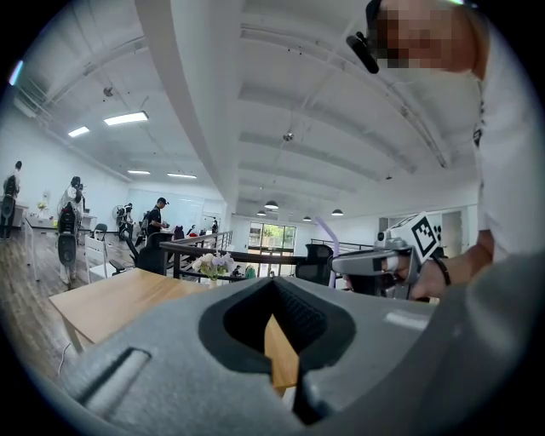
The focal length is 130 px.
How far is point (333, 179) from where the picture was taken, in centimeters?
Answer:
The camera sees point (333, 179) at a depth of 531.9 centimeters.
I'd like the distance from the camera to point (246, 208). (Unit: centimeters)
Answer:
Point (246, 208) sits 677.0 centimeters from the camera.
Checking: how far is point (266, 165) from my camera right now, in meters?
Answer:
The z-distance from the camera to point (266, 165) is 4.926 meters.
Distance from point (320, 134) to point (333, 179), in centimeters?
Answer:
From point (333, 179) to point (320, 134) it is 285.0 centimeters.
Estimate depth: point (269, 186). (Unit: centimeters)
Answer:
Looking through the camera, point (269, 186) is about 632.2 centimeters away.
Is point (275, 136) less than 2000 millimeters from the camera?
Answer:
No
